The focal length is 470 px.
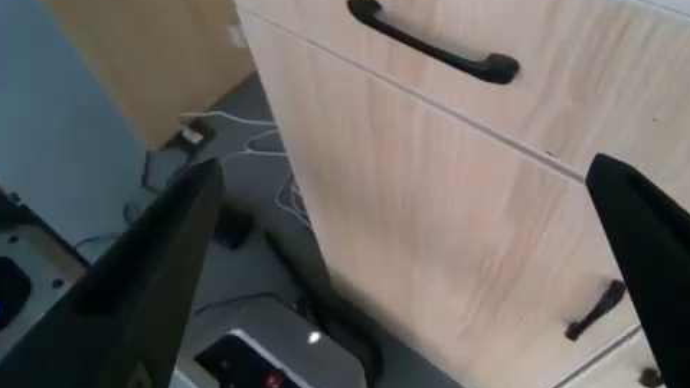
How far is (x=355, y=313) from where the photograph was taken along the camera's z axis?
1.128m

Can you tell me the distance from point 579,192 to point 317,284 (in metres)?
0.931

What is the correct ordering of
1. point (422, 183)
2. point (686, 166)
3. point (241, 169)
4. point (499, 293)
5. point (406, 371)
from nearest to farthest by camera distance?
point (686, 166), point (422, 183), point (499, 293), point (406, 371), point (241, 169)

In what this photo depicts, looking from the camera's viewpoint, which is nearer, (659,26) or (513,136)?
(659,26)

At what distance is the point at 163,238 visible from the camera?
9.4 cm

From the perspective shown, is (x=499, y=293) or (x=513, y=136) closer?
(x=513, y=136)

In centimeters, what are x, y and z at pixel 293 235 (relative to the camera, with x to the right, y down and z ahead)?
(-13.5, 11.1, 125.7)

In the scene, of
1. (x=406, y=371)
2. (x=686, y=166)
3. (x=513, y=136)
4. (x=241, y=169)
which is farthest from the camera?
(x=241, y=169)

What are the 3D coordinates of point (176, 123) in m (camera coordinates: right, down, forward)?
(-0.510, -0.215, 1.462)

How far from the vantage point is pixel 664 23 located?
0.181m

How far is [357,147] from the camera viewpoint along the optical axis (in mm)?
487

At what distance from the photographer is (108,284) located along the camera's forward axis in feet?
0.271

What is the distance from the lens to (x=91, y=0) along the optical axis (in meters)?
1.073

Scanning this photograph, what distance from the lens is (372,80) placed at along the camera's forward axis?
361 mm

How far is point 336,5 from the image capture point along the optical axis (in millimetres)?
316

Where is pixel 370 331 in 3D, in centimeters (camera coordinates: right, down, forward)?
(6.2, 32.2, 110.3)

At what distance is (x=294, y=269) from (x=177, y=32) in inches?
27.81

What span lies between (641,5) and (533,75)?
0.230 ft

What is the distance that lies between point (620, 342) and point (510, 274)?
0.124 metres

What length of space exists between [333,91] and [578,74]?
0.233 meters

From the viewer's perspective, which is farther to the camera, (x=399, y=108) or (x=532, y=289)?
(x=532, y=289)

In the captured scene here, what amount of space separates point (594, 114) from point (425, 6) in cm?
10.9

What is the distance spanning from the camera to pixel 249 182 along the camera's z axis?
53.52 inches
